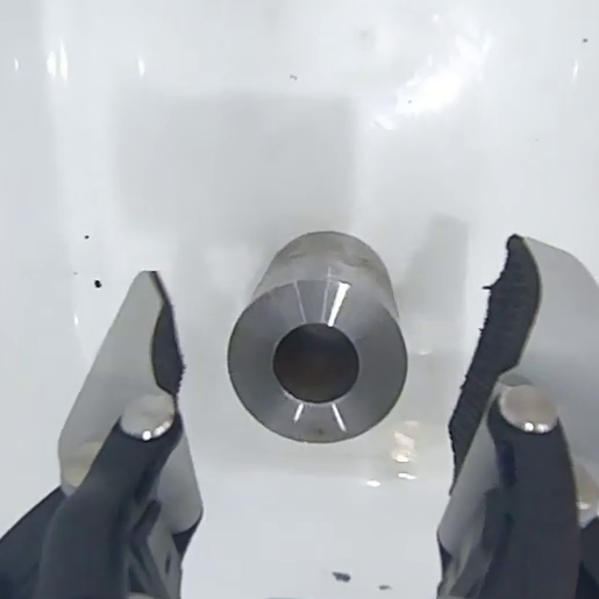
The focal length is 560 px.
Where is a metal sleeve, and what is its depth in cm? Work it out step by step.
Pixel: (314, 365)
Opposite edges: (228, 358), (397, 321)
Size in the image = √((397 - 228)² + (358 - 321)²) = 173 px
Real size ≈ 3.6 cm
Distance = focal length × real size / size in the image = 560 × 3.6 / 173 = 11.7 cm
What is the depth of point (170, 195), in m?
0.157
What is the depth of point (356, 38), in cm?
14.2
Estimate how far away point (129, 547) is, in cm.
7.2
